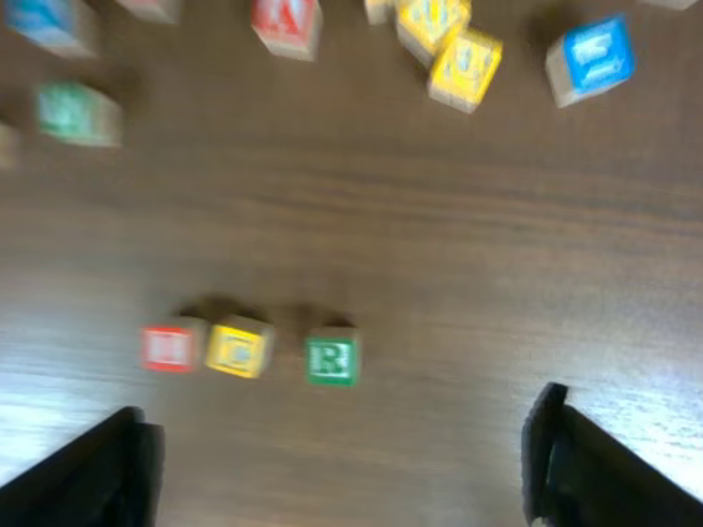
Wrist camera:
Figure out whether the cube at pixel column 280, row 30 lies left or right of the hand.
I'm going with left.

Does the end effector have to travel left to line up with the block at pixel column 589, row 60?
nope

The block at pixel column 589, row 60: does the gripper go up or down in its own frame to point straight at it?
You'd move up.

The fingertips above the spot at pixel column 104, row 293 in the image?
Nope.

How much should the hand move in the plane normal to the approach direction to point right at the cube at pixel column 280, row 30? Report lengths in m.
You'd move 0.023 m left and 0.080 m up.

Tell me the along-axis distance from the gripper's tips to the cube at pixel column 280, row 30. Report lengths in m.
Roughly 0.242 m ahead of the tips.

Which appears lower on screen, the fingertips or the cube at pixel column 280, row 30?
The fingertips are lower in the camera image.

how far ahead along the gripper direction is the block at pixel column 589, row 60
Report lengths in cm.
21.1 cm from the fingertips.

